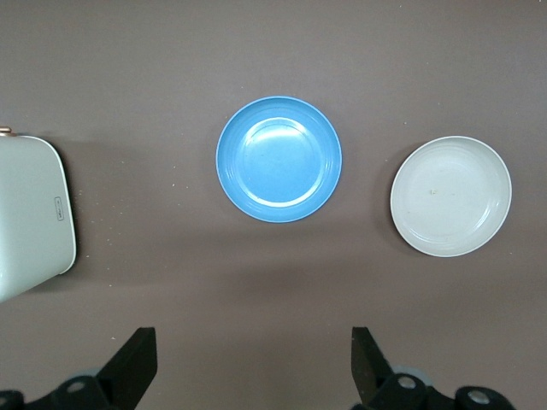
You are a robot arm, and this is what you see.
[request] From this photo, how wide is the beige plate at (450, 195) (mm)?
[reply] 199mm
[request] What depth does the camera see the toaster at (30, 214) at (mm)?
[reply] 455mm
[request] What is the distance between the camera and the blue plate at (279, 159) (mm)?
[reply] 542mm
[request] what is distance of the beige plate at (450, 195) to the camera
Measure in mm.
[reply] 552mm
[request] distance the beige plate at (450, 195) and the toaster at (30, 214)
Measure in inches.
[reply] 25.3in
